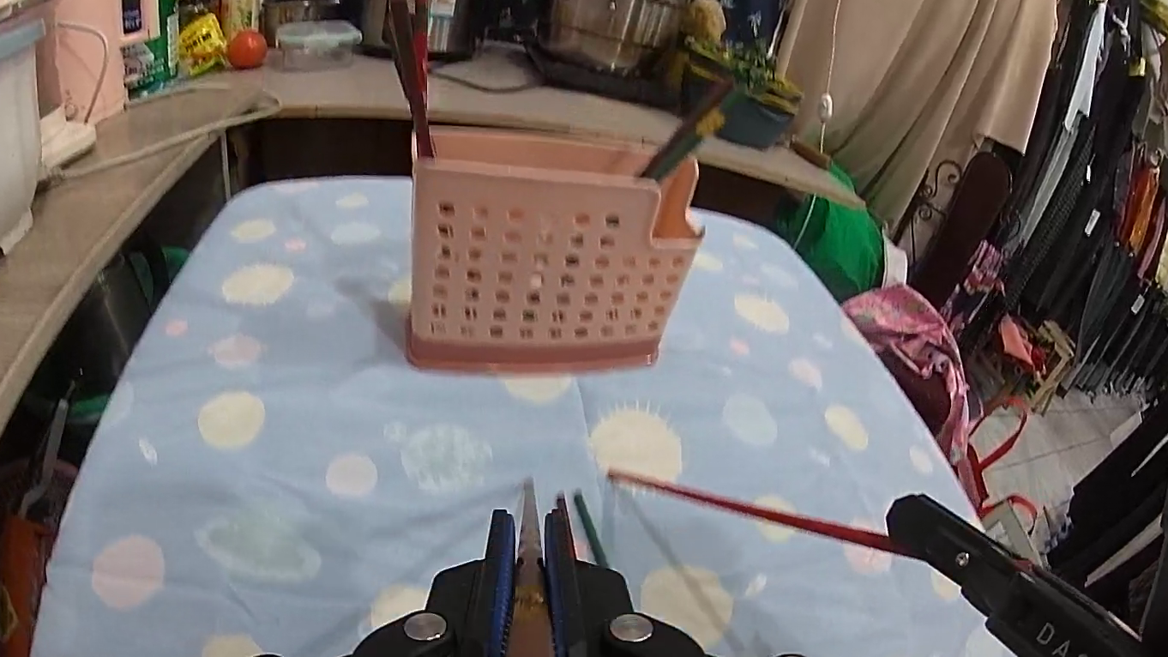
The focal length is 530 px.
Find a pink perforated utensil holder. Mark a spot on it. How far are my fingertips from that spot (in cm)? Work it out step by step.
Where the fingertips would meet: pixel (528, 523), depth: about 13.1 cm
Pink perforated utensil holder: pixel (549, 257), depth: about 29.9 cm
Forward = object depth - fingertip depth = 29.9 - 13.1 = 16.8 cm
Right of the fingertips: about 1.2 cm
Down from the fingertips: about -10.9 cm
Straight-line distance = sqrt(forward^2 + right^2 + down^2) = sqrt(16.8^2 + 1.2^2 + (-10.9)^2) = 20.1 cm
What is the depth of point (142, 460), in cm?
25.3
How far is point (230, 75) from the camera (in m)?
0.692
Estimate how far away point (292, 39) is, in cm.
68.2
